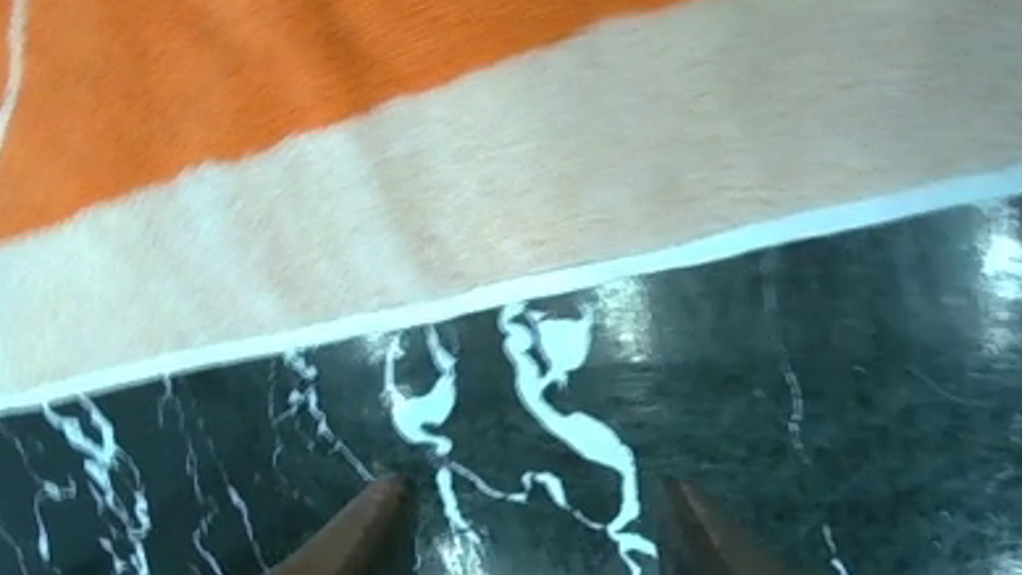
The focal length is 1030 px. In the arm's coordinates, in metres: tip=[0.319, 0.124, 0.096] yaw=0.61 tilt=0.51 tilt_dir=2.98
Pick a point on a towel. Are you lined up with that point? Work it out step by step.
Towel: at (135, 51)
Where the gripper would land: (683, 273)
Gap right in the image ≈ -0.127 m
Gap up in the image ≈ 0.039 m
Image right, in the arm's axes = (cos(yaw), sin(yaw)) = (cos(0.61), sin(0.61)) = (0.820, 0.573)
Image up, in the arm's axes = (-sin(yaw), cos(yaw)) = (-0.573, 0.820)
Move = gap right * image right + gap up * image up = -0.127 * (0.820, 0.573) + 0.039 * (-0.573, 0.820) = (-0.126, -0.041) m
Goal = tip + move = (0.319, 0.124) + (-0.126, -0.041) = (0.193, 0.083) m
Distance to move = sqrt((-0.126)^2 + (-0.041)^2) = 0.133 m
Lined up (within 0.02 m)? 0.133 >= 0.02, so no
